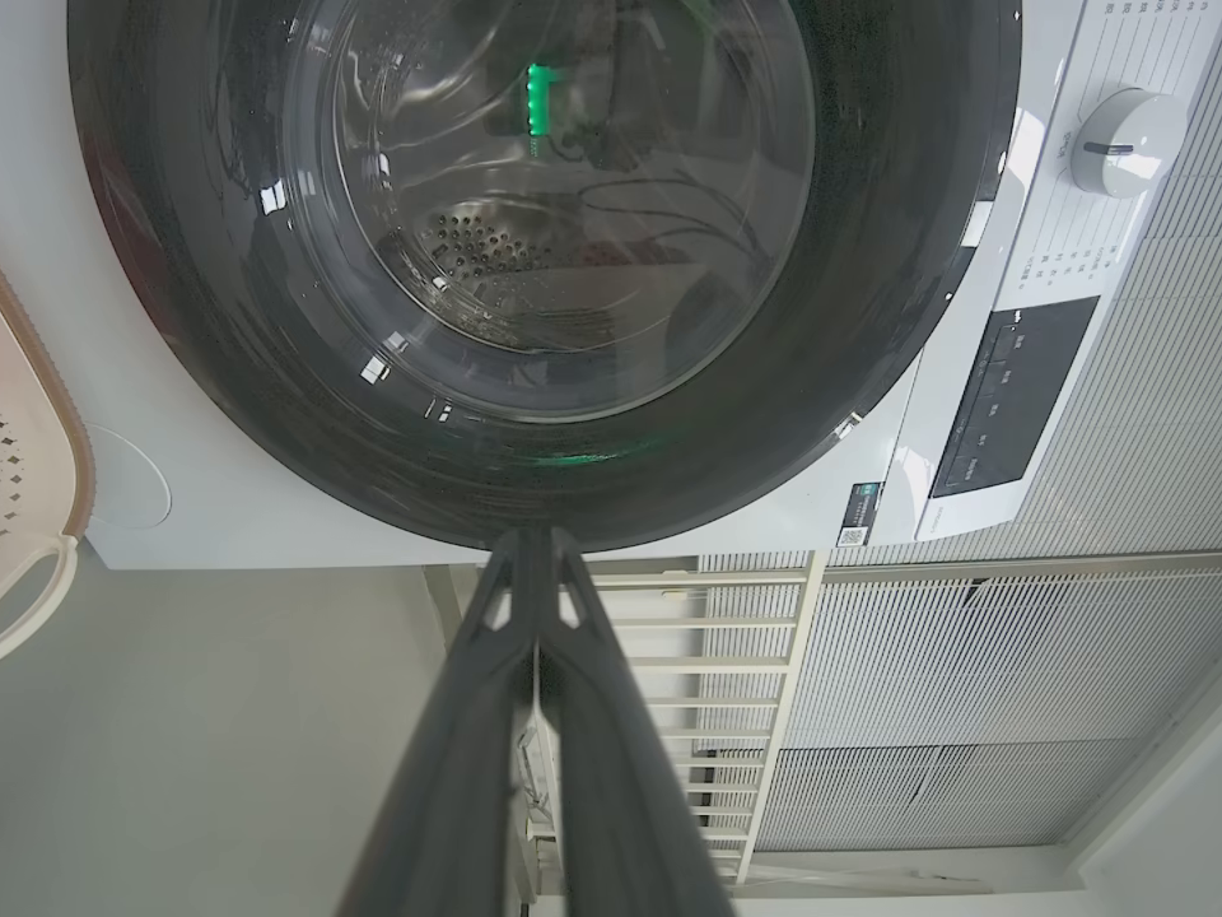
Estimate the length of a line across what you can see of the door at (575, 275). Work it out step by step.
Actual size ≈ 47.7 cm
Edge pixels: (127, 275), (960, 275)
Size in pixels = 960 - 127 = 833 px
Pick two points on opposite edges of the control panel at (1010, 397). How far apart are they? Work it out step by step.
Actual size ≈ 15.1 cm
Edge pixels: (975, 490), (1045, 305)
Size in pixels = √((1045 - 975)² + (490 - 305)²) = 198 px
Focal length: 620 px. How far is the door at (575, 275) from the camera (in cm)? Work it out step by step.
Depth = focal length · actual size / size in pixels = 620 · 47.7 / 833 = 35.5 cm
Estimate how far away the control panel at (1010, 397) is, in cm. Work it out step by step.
Depth = focal length · actual size / size in pixels = 620 · 15.1 / 198 = 47.3 cm
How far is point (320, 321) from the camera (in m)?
0.397
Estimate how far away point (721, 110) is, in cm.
34.9
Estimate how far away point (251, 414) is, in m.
0.405
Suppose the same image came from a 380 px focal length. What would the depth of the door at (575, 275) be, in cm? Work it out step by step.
Depth = focal length · actual size / size in pixels = 380 · 47.7 / 833 = 21.8 cm
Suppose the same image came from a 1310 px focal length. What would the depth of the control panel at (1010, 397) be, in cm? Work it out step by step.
Depth = focal length · actual size / size in pixels = 1310 · 15.1 / 198 = 99.9 cm
